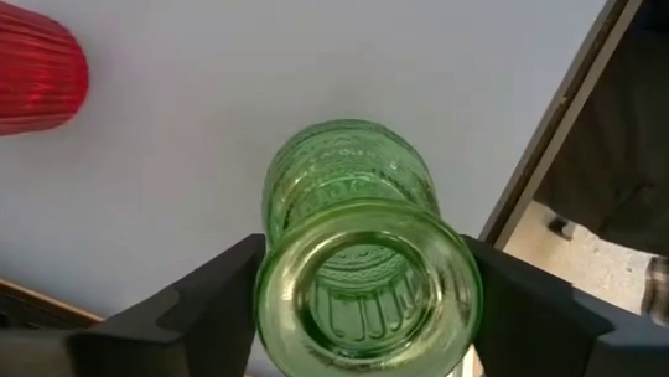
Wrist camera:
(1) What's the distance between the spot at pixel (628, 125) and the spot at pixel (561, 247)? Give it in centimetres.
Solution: It comes to 67.1 cm.
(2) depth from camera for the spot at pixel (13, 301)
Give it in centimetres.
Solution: Somewhere near 21.8 cm.
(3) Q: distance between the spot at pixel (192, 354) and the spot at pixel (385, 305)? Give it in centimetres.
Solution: Approximately 4.6 cm.
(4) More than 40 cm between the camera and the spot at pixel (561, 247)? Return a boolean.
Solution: true
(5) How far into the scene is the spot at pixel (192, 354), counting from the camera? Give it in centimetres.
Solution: It's 6.0 cm away.
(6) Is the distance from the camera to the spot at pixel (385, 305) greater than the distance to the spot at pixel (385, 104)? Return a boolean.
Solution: false
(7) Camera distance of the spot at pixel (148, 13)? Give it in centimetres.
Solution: The spot at pixel (148, 13) sits about 19.4 cm away.
